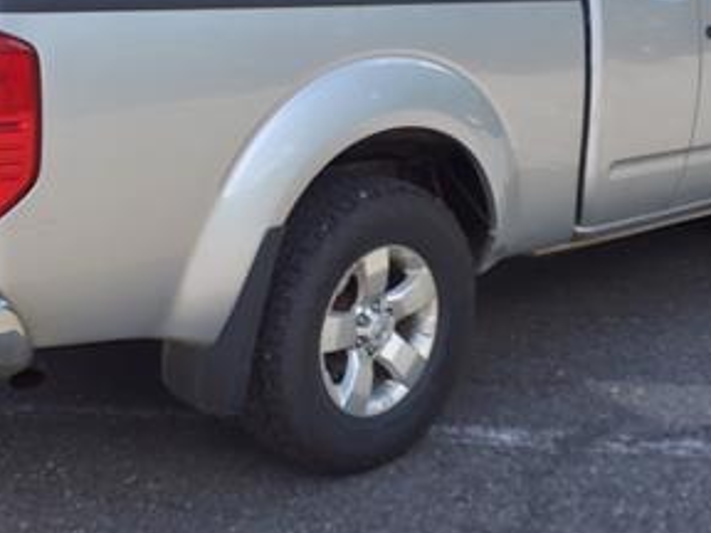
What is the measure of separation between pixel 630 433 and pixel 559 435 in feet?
0.72

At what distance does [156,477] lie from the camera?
3460mm

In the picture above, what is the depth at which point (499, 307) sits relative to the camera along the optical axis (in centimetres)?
491

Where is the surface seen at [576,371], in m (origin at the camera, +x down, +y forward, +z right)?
(0.35, 4.30, 0.75)

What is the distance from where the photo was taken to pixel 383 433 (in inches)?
137

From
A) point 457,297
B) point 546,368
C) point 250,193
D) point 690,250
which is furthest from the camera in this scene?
point 690,250

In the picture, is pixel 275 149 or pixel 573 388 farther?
pixel 573 388

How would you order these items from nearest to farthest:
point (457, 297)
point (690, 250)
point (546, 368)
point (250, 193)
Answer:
point (250, 193), point (457, 297), point (546, 368), point (690, 250)

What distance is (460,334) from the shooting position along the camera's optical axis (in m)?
3.68

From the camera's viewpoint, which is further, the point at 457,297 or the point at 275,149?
the point at 457,297

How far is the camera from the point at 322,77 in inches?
123

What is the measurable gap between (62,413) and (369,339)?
105 centimetres

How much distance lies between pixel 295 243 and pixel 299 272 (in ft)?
0.27

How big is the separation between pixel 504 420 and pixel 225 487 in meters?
0.95

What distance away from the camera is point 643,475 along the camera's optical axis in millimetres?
3569

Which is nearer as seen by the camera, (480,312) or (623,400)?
(623,400)

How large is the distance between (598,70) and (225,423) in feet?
5.31

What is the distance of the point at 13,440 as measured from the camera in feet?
12.0

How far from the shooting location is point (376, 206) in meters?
3.33

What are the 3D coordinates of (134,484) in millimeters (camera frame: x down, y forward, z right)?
(592, 3417, -604)

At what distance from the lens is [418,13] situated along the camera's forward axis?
3342 millimetres

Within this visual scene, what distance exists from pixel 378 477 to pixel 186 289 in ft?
2.85

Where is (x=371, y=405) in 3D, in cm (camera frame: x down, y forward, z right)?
(38, 349, 4)
